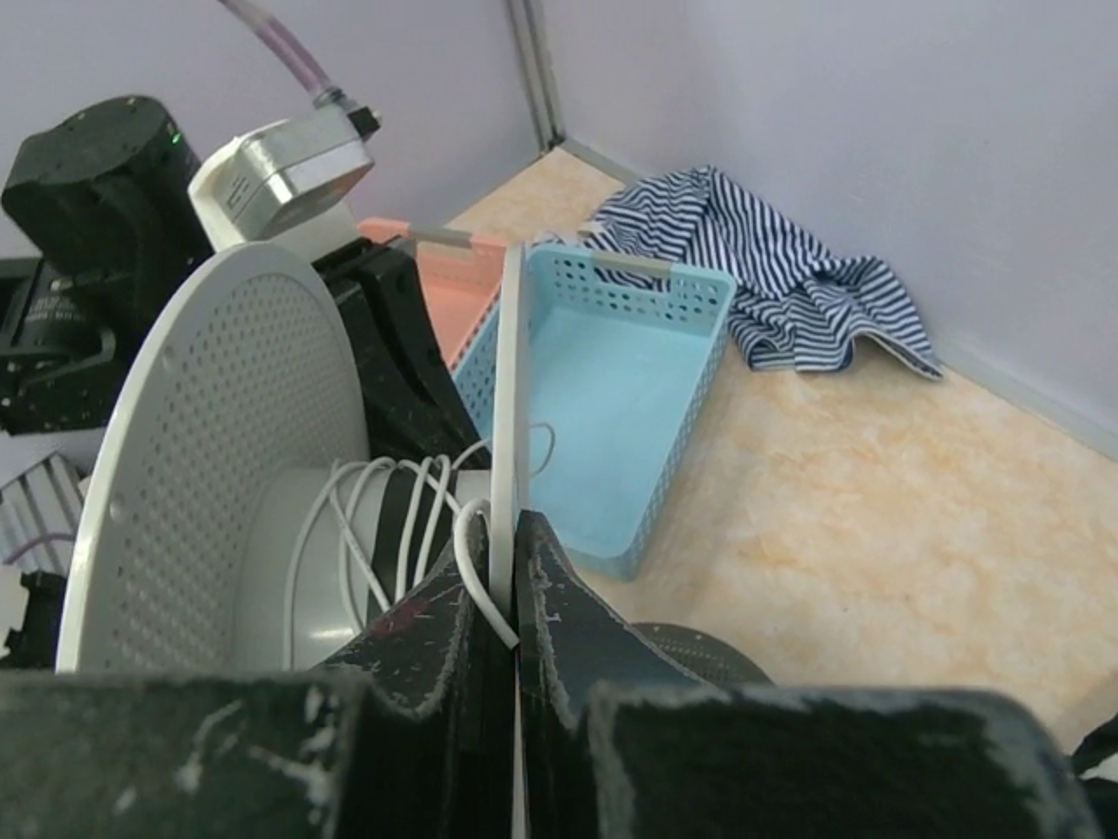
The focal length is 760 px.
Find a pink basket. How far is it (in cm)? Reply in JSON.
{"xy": [465, 270], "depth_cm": 82.6}
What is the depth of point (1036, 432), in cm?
62.5
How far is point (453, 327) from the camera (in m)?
0.83
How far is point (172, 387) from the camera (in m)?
0.14
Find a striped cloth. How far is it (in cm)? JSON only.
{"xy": [814, 298], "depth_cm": 71.2}
